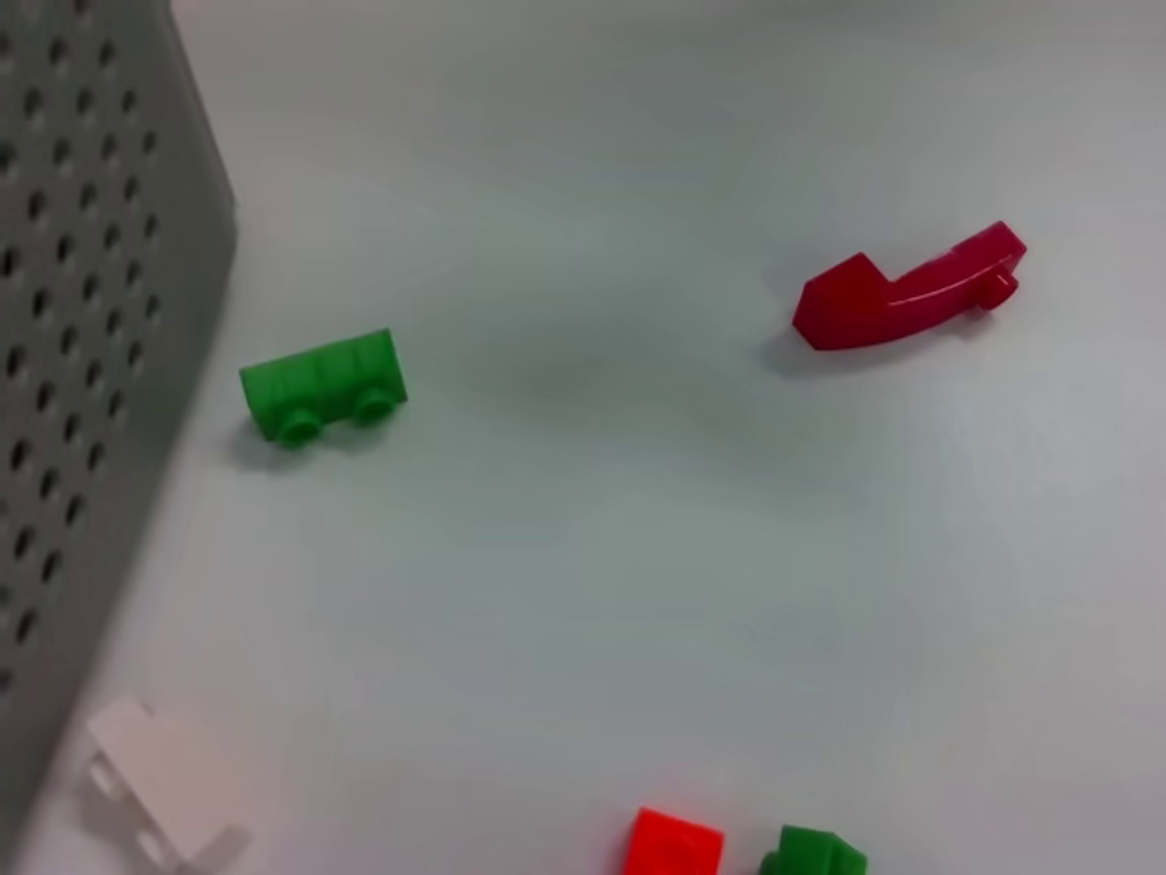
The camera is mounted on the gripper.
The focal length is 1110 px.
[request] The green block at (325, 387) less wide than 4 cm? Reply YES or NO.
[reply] YES
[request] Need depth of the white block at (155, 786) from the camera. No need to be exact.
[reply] Around 19 cm.
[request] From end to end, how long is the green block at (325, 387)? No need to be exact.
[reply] around 3 cm
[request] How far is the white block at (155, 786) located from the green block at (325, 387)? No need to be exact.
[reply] Just about 8 cm.
